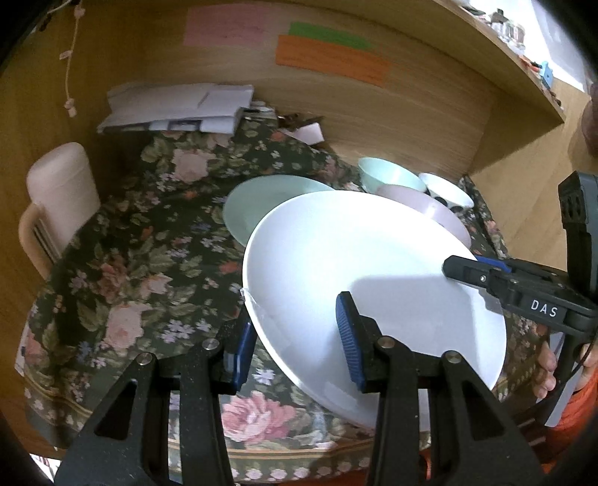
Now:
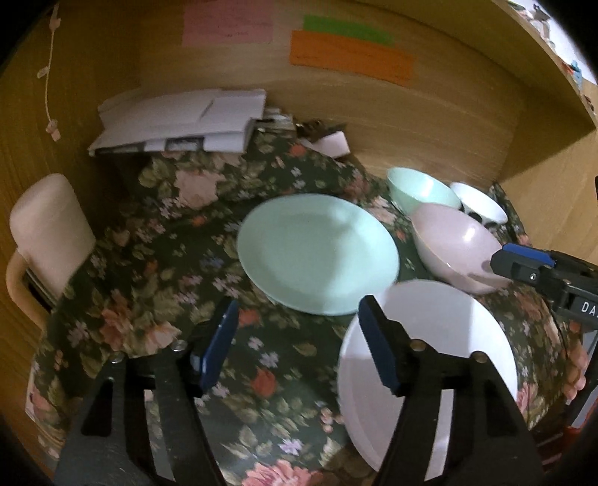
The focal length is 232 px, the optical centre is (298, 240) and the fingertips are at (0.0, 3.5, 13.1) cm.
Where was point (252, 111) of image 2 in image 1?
[241, 102]
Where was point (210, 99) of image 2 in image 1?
[206, 91]
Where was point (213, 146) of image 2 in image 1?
[209, 127]
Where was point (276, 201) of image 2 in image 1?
[257, 179]
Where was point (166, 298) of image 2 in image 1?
[161, 253]
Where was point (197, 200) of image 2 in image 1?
[190, 175]
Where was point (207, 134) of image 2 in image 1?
[204, 118]
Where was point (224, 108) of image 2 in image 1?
[217, 98]
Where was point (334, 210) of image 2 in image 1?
[308, 189]
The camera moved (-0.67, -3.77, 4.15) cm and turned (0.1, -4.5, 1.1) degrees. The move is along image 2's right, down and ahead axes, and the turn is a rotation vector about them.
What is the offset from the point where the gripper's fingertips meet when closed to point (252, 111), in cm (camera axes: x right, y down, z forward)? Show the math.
In image 1: (241, 102)
Lens distortion: too large to triangulate
Depth ≈ 21.1 cm
Right of the camera ≈ -4.7 cm
Down from the camera ≈ -13.5 cm
Offset = (right, down, depth) - fingertips = (-4.7, -13.5, 21.1) - (0.0, 3.5, 13.1) = (-4.7, -17.0, 8.0) cm
Is that point where the fingertips would close? no
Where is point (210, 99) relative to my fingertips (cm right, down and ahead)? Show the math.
In image 1: (206, 91)
Lens distortion: too large to triangulate
Depth ≈ 22.4 cm
Right of the camera ≈ -10.5 cm
Down from the camera ≈ -16.8 cm
Offset = (right, down, depth) - fingertips = (-10.5, -16.8, 22.4) - (0.0, 3.5, 13.1) = (-10.5, -20.3, 9.3) cm
Is that point where the fingertips would close? no
